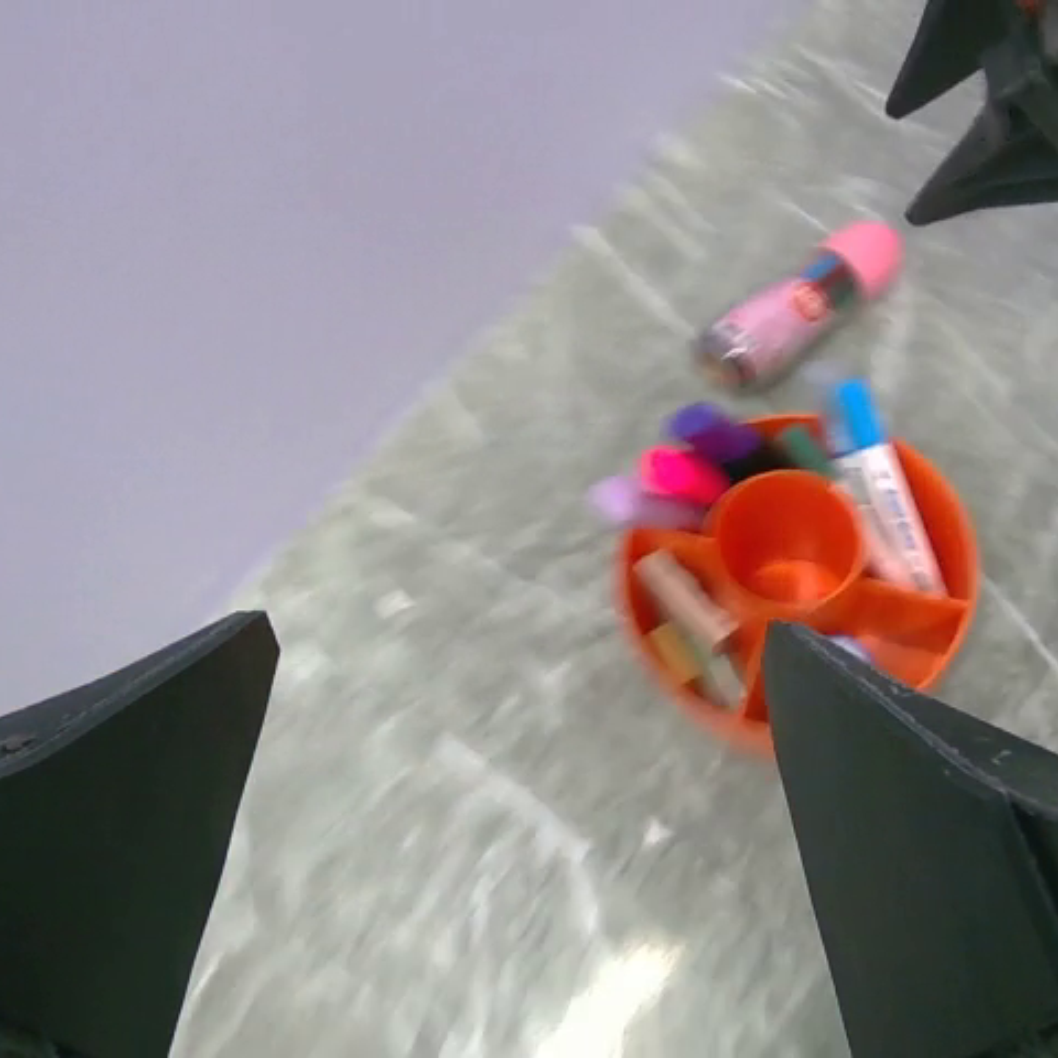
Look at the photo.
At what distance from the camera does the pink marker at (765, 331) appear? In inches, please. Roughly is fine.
19in.

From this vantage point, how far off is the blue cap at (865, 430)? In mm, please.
Its depth is about 375mm.

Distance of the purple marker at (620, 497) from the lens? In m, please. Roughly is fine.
It's 0.36m away.

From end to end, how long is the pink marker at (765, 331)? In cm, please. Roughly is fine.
That's around 14cm.

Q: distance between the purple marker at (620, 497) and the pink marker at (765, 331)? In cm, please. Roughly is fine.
Close to 19cm.

